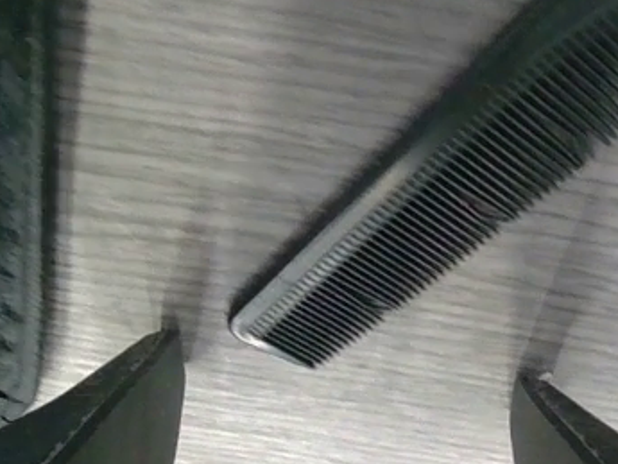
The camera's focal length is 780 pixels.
distance from camera to the spot at pixel (319, 448), in inches? 6.5 in
Tell me the distance between the camera and the spot at pixel (154, 76). Measure in inches. 4.7 in
Which of the two, the spot at pixel (559, 163) or the spot at pixel (8, 371), is further from the camera? The spot at pixel (8, 371)
What distance separates the spot at pixel (15, 61) from the camera, in inches? 4.5 in
Measure the straight-line distance from the spot at pixel (280, 300) to the spot at pixel (15, 61). Measure in inches. 2.2 in
From where this photo was taken, how far away is the spot at pixel (280, 300), in inches? 5.5 in
